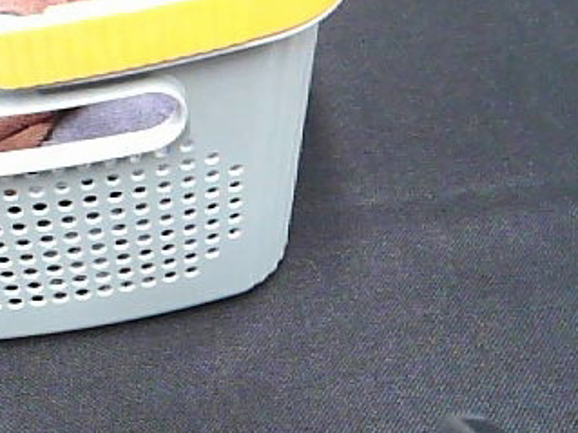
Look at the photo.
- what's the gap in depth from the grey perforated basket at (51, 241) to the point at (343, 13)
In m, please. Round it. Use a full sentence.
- The front-to-back separation from the grey perforated basket at (51, 241) back to the point at (343, 13) is 0.24 m.
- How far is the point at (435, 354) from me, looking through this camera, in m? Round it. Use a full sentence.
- The point at (435, 354) appears at a camera distance of 0.43 m.
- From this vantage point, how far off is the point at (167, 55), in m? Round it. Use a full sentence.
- In this image, the depth of the point at (167, 55) is roughly 0.30 m.
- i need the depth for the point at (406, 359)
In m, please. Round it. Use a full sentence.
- The distance between the lens and the point at (406, 359) is 0.43 m.
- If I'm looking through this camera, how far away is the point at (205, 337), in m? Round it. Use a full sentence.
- The point at (205, 337) has a depth from the camera of 0.43 m.
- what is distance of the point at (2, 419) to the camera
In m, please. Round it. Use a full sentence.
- The range from the camera to the point at (2, 419) is 0.39 m.
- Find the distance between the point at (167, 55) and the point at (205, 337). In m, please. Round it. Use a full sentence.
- The point at (205, 337) lies at a distance from the point at (167, 55) of about 0.18 m.
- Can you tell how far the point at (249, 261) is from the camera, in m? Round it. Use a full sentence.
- The range from the camera to the point at (249, 261) is 0.43 m.
